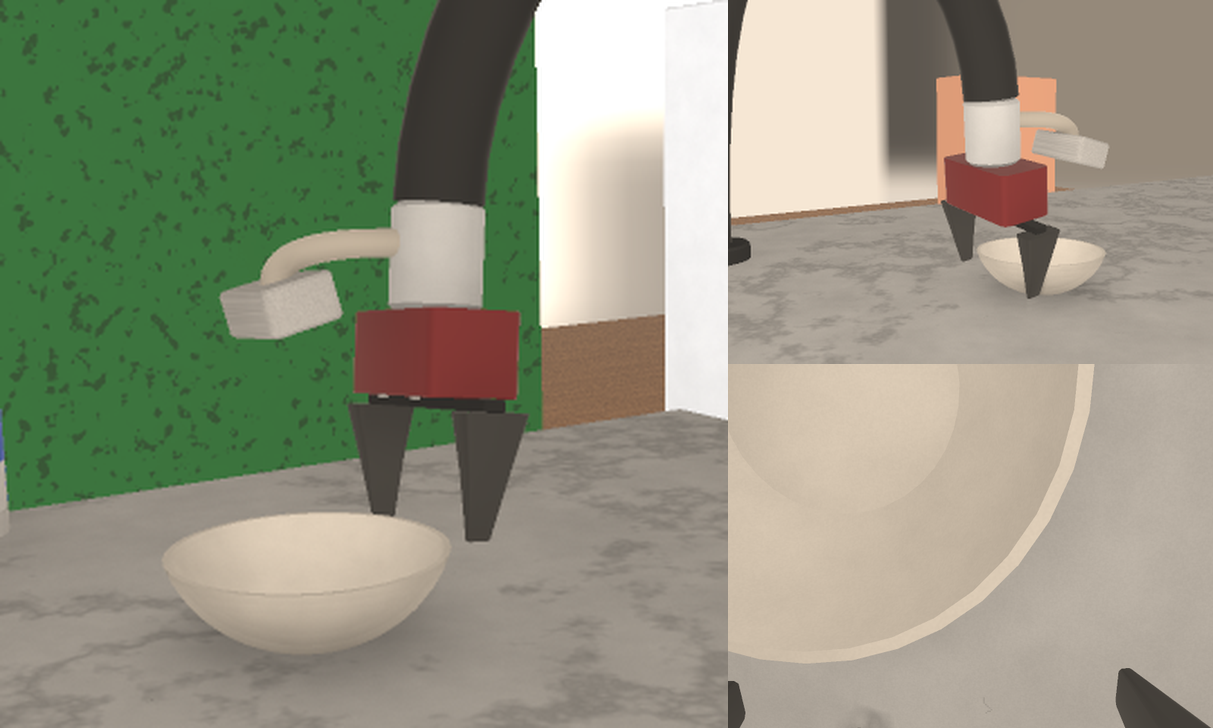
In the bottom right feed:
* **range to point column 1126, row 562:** 13 cm
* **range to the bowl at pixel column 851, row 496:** 13 cm
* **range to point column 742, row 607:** 11 cm
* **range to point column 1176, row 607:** 13 cm
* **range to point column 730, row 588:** 12 cm
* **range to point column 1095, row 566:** 13 cm
